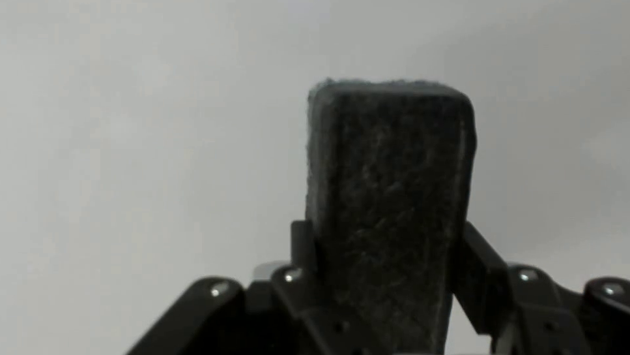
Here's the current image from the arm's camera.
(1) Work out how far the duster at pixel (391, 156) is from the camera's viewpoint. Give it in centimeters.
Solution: 15.1 cm
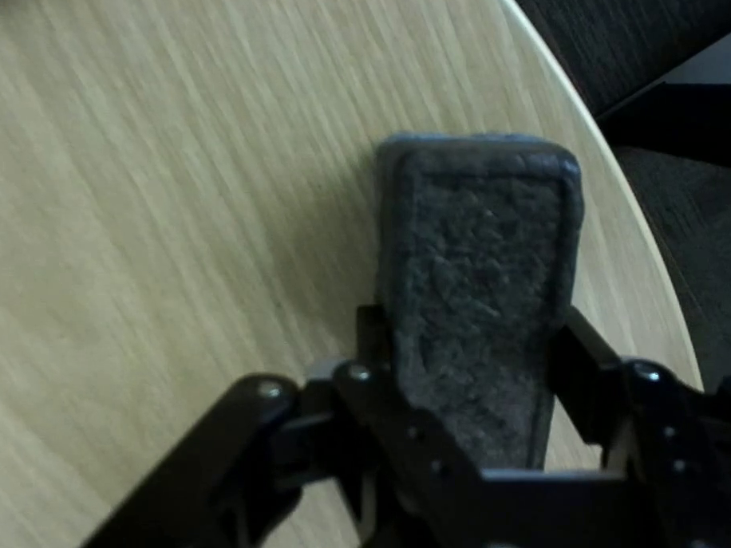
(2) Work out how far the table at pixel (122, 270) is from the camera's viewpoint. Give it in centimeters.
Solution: 17.1 cm
